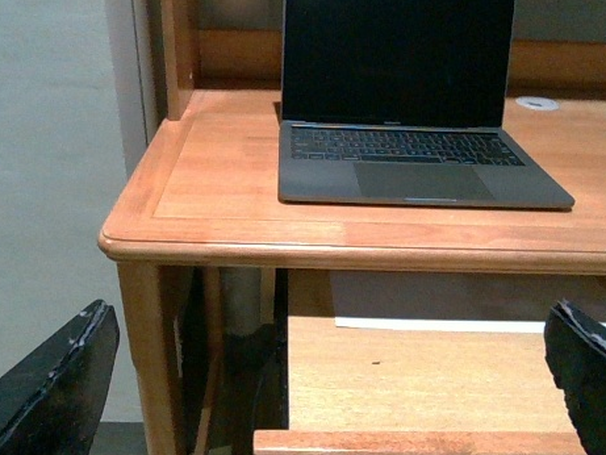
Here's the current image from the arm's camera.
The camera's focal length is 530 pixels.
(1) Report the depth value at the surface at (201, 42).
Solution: 78.1 centimetres
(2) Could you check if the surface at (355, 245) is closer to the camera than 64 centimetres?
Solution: yes
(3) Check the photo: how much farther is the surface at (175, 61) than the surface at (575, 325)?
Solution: 52.1 centimetres
